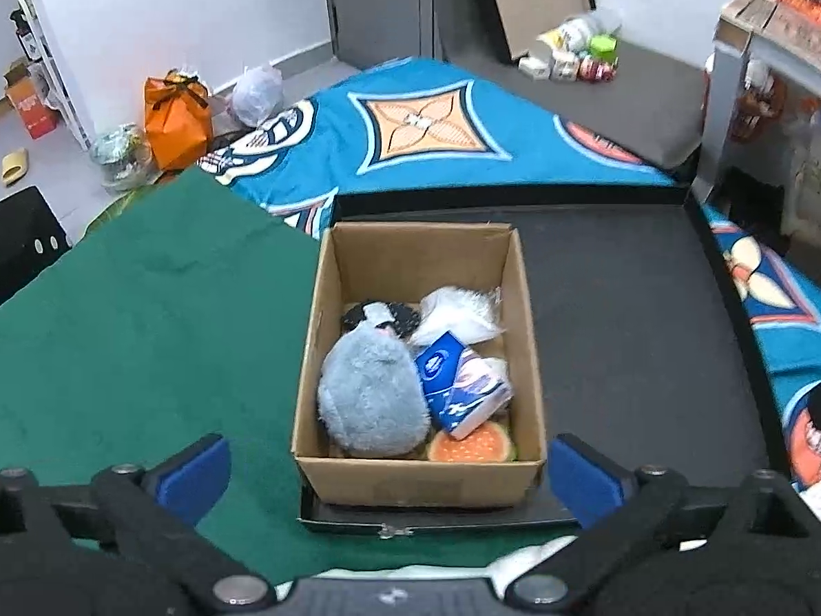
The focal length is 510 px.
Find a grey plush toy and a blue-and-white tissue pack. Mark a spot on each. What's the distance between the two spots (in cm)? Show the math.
Grey plush toy: pixel (372, 408), depth ≈ 30.1 cm
Blue-and-white tissue pack: pixel (465, 390), depth ≈ 32.3 cm
Gap in the image plane ≈ 5.8 cm
Depth gap = 32.3 − 30.1 = 2.2 cm
Total distance = √(gap in the image plane² + depth gap²) = √(5.8² + 2.2²) = 6.2 cm
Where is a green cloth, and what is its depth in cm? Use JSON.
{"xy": [166, 331], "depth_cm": 45.2}
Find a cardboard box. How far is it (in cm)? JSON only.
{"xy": [388, 262], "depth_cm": 40.0}
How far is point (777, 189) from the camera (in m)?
0.750
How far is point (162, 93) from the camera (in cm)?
113.3
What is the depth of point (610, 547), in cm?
6.6
